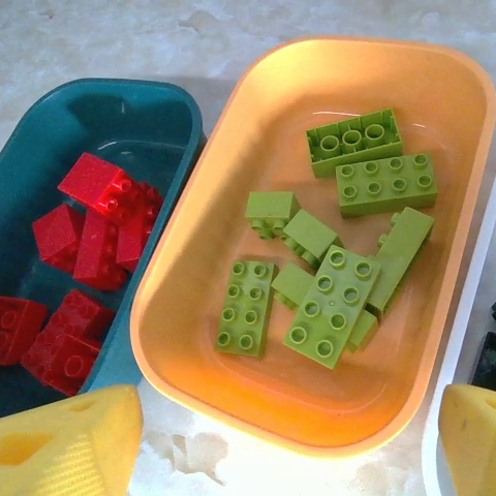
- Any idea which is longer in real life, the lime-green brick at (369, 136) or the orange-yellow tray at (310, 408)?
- the orange-yellow tray
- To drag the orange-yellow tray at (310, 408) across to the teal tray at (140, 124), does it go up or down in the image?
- up
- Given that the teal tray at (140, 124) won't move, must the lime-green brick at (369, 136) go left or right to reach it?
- left
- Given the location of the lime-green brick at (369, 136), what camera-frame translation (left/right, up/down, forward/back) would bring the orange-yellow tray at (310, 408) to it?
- 4.3cm right, 17.4cm up and 3.7cm forward
